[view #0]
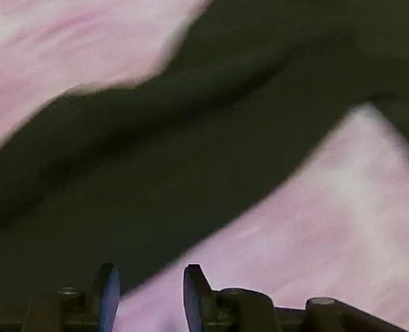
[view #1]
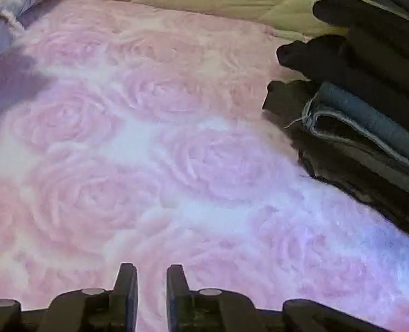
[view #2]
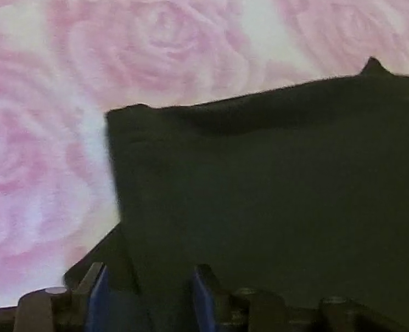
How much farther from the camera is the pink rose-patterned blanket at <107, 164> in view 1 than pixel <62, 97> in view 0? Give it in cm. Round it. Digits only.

15

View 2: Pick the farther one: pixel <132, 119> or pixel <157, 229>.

pixel <132, 119>

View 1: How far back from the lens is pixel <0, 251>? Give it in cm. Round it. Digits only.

29

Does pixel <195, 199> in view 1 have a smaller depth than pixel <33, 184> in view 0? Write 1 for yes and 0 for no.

0

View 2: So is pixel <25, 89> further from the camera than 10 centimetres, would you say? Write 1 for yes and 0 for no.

1

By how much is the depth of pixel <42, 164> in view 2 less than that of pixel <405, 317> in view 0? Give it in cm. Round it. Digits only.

4

